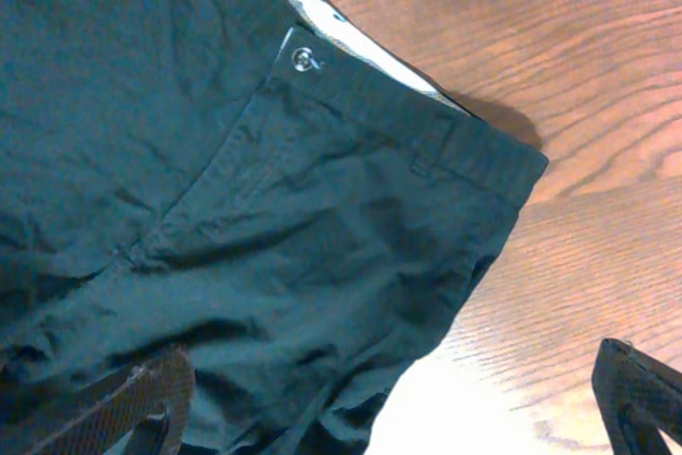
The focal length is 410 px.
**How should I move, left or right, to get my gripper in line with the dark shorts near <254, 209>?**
left

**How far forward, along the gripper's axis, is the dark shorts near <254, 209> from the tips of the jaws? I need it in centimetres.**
about 21.7 cm

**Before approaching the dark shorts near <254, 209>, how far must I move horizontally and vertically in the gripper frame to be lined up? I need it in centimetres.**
left by 10.4 cm, then down by 4.7 cm

